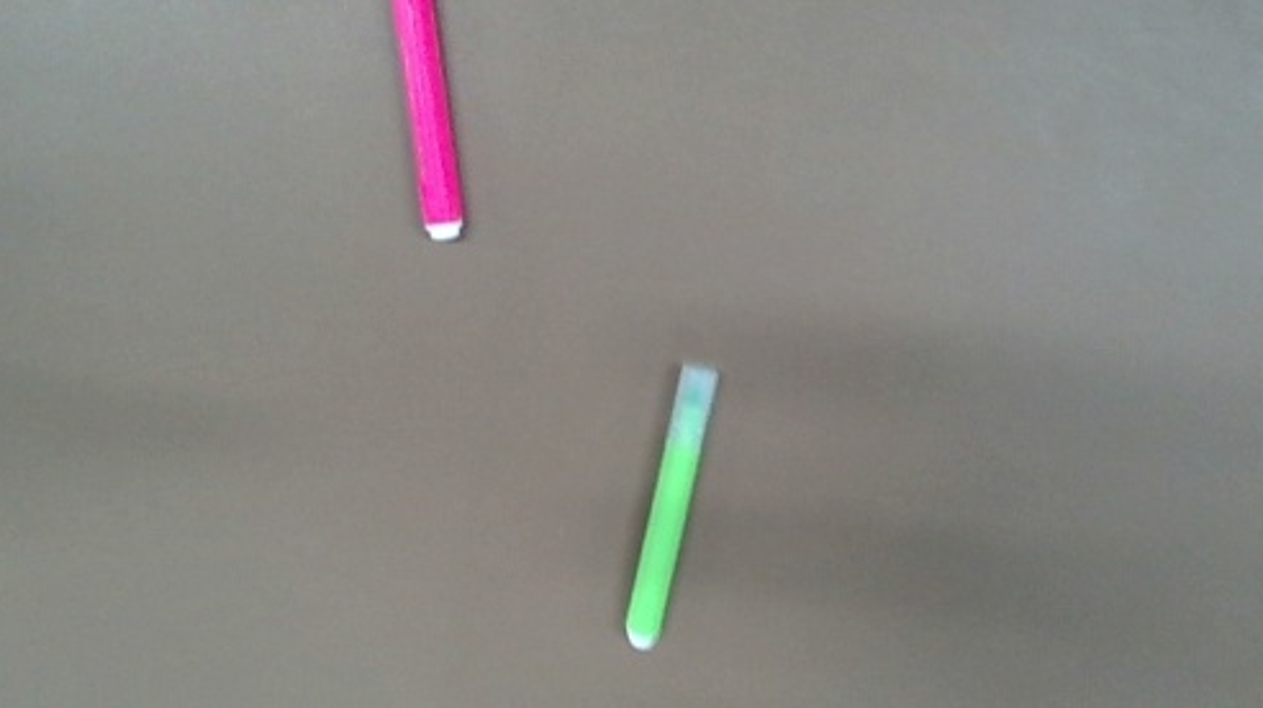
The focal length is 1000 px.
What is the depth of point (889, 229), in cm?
41.3
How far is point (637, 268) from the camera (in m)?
0.415
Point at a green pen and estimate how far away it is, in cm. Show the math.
Pixel: (694, 393)
Edges: (638, 647), (702, 364)
Apparent size = sqrt((702 - 638)^2 + (647 - 364)^2) = 290 px
Real size ≈ 13.3 cm
Depth = focal length * real size / apparent size = 1000 * 13.3 / 290 = 45.9 cm
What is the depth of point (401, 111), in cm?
39.6
